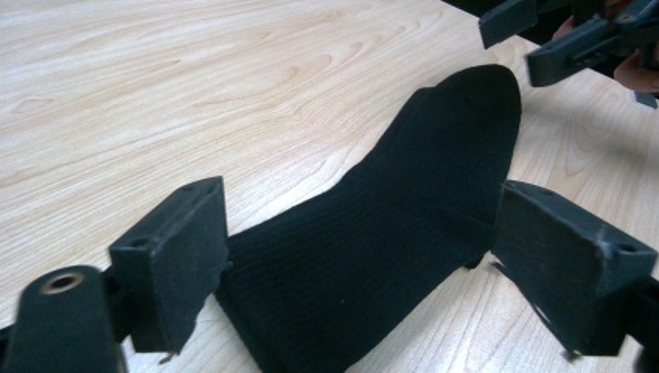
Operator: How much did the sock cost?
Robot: I can't tell the sock's price from the photo.
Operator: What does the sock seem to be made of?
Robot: Knitted fabric
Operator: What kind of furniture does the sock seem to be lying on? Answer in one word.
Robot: Table
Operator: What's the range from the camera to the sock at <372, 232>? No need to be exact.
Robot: 18cm.
